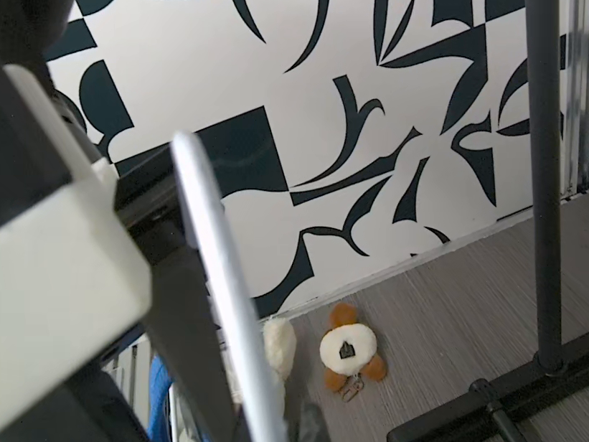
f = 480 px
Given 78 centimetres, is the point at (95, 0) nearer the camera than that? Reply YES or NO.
YES
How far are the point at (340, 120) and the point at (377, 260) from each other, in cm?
25.4
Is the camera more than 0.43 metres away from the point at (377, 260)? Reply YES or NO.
YES
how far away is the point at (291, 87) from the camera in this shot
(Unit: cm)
62.0
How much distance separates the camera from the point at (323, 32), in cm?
58.9
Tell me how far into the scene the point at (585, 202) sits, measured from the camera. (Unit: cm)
73.2
